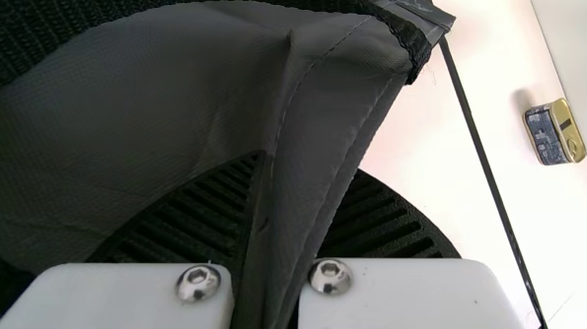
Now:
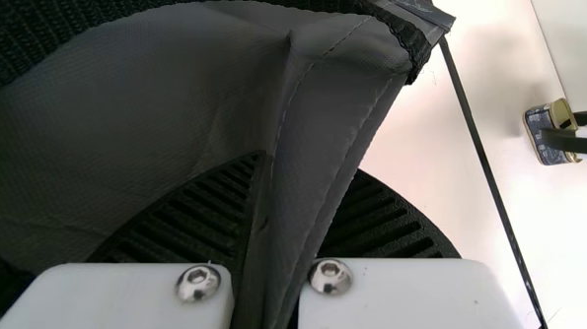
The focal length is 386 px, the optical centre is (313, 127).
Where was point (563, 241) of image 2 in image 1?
[563, 241]
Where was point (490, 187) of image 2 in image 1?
[490, 187]
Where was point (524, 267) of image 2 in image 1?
[524, 267]
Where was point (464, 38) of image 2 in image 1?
[463, 38]
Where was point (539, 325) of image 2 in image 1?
[538, 325]
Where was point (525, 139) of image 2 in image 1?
[525, 139]
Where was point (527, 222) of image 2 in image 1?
[527, 221]
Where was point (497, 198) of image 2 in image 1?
[497, 198]
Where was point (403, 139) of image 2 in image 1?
[403, 138]
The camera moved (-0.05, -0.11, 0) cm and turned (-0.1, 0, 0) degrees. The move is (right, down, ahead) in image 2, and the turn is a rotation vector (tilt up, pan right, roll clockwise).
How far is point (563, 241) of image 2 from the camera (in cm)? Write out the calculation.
Match in image 1: (563, 241)
Lens distortion: small
Corrected for the turn = (563, 241) rotated by (0.1, 0, 0) degrees = (563, 240)
Shift in y = 240 - 241 = -1 px, too small to triangulate
Estimated depth ~ 58.2 cm
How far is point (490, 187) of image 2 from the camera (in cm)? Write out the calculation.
Match in image 1: (490, 187)
Lens distortion: small
Corrected for the turn = (490, 187) rotated by (0.1, 0, 0) degrees = (490, 186)
Shift in y = 186 - 187 = -1 px, too small to triangulate
Estimated depth ~ 52.2 cm
